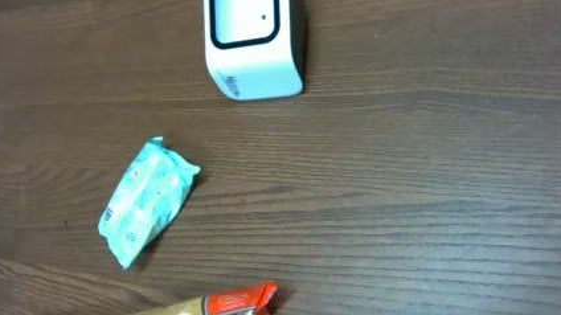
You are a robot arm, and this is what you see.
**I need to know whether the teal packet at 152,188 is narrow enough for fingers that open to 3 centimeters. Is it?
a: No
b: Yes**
a

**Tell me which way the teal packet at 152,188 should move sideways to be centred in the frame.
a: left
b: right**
b

